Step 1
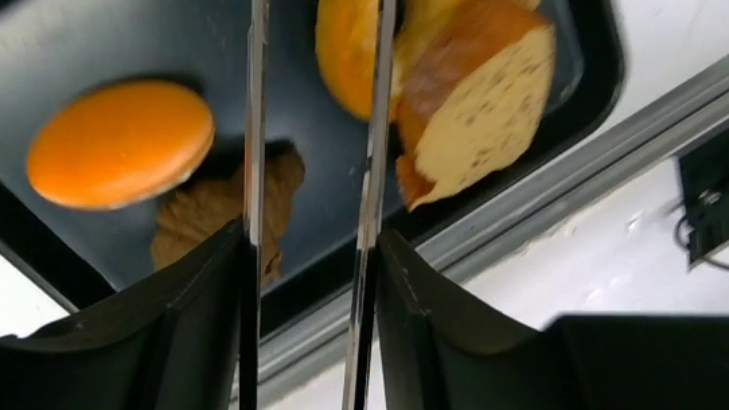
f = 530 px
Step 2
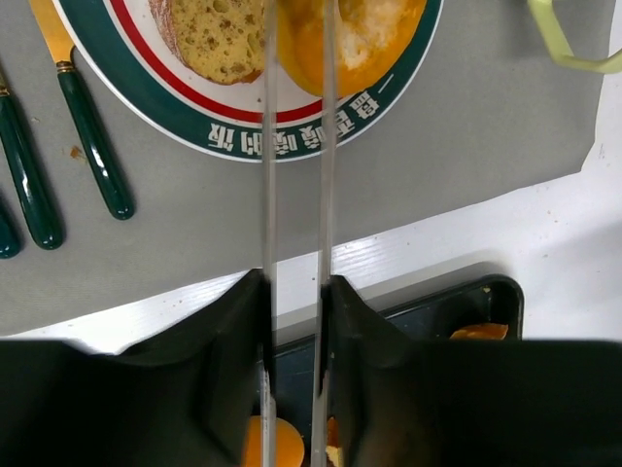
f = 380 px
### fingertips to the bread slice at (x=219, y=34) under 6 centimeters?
no

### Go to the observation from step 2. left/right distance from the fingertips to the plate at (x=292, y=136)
left 0.6 centimeters

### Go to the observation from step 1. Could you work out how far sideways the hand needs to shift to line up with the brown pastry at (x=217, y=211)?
left 4.9 centimeters

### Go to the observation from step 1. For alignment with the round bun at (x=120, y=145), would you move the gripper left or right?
left

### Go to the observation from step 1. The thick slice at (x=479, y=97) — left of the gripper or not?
no

